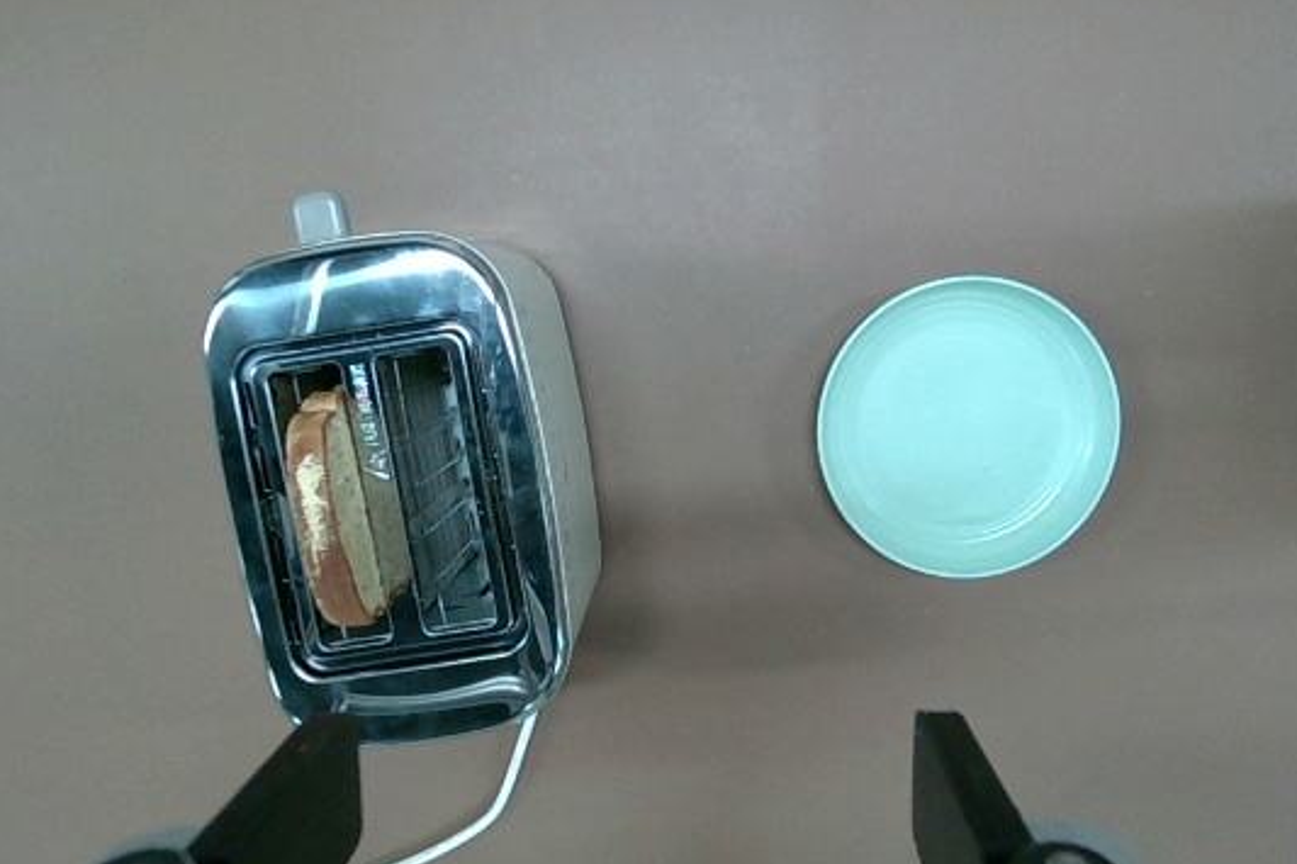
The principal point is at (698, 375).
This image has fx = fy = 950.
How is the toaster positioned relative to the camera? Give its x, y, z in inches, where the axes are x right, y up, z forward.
[-5.7, -2.2, 18.1]
